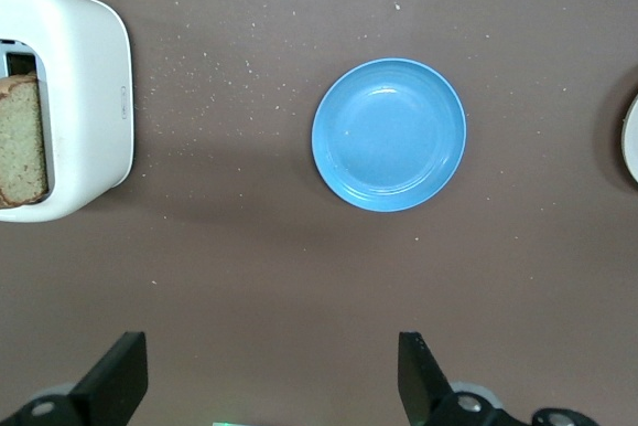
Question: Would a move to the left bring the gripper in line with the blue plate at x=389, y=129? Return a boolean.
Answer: False

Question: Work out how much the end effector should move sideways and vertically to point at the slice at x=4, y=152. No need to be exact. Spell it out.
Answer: Left: twenty-three centimetres and up: seven centimetres

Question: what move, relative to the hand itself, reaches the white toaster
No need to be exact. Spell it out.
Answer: Left: twenty-four centimetres, up: eighteen centimetres and forward: twenty-two centimetres

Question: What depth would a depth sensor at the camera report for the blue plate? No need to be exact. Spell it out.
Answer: Fifty-six centimetres

